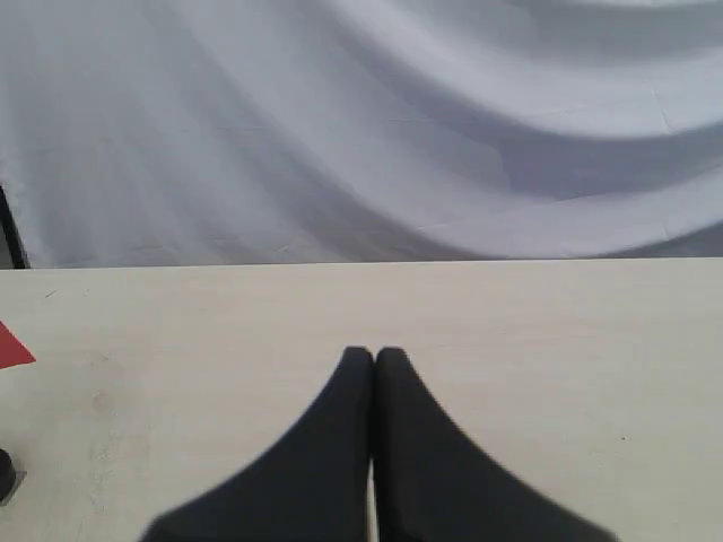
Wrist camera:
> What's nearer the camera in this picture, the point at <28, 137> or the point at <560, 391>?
the point at <560, 391>
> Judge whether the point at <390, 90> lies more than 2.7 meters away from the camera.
no
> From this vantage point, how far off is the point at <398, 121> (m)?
1.129 meters
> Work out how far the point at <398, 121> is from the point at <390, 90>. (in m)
0.062 meters
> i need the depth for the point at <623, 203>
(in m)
1.192 meters
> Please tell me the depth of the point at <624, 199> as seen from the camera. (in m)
1.191 meters
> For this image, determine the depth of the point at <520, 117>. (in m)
1.141 meters
